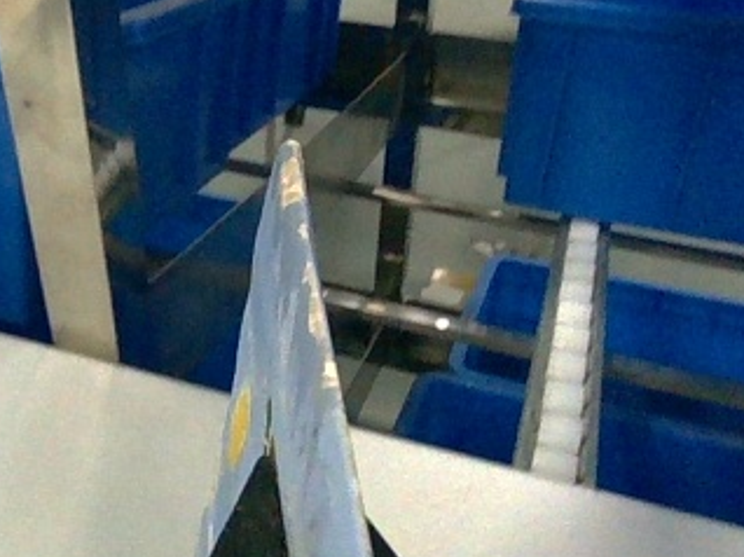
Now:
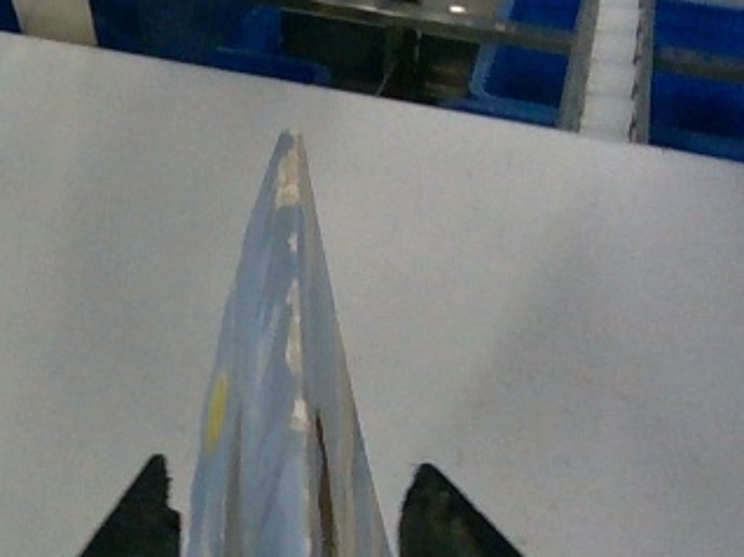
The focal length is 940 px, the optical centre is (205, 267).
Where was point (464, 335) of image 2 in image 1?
out of view
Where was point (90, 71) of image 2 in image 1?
[112, 387]
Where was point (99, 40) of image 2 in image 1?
[121, 354]
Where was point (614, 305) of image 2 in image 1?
out of view
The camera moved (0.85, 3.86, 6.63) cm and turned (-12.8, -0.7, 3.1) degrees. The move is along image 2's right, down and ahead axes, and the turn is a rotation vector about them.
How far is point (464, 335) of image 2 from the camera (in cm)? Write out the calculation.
Match in image 1: out of view, so can't triangulate
Depth by eye ~ 28.9 cm
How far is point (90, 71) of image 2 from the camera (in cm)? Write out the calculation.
Match in image 1: (112, 387)
Lens distortion: small
Without the rotation = (112, 387) rotated by (12.8, 0.7, -3.1) degrees = (125, 181)
Parallax in y = 181 - 71 = 110 px
Pixels from centre = 181 - 267 = -86 px
Depth = (focal length * move down - pixels from centre * move ahead) / parallax = (940 * 3.86 - (-86) * 6.63) / 110 = (3628.4 - (-570.18)) / 110 = 4198.58 / 110 = 38.2 cm
